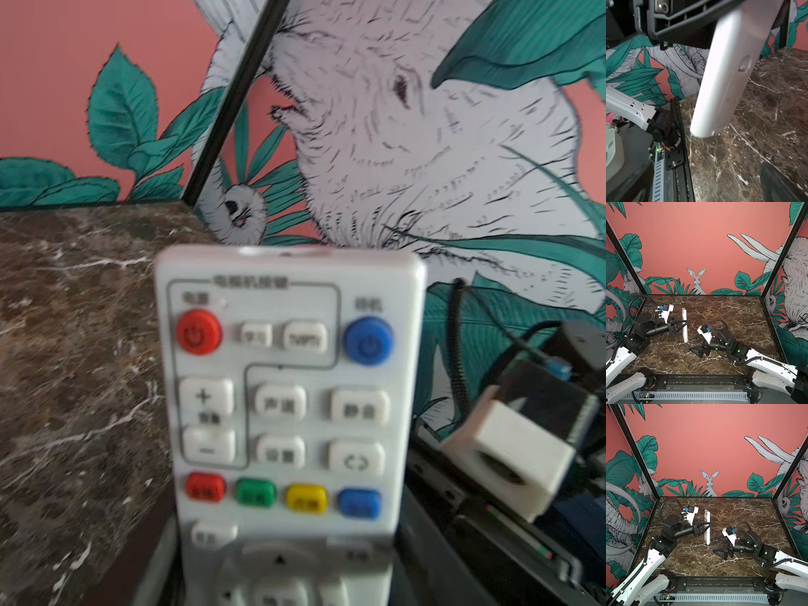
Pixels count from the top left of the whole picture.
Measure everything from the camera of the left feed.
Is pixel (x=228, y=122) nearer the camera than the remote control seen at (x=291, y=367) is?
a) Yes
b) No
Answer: b)
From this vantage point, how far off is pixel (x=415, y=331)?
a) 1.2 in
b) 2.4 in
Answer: b)
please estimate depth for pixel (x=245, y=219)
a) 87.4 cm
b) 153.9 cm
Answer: a)
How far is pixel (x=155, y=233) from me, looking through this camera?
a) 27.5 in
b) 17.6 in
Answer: a)
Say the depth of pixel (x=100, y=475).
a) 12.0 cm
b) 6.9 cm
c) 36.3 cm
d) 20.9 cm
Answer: c)
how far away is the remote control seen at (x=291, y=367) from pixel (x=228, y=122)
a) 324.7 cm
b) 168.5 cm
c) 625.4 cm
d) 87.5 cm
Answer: d)
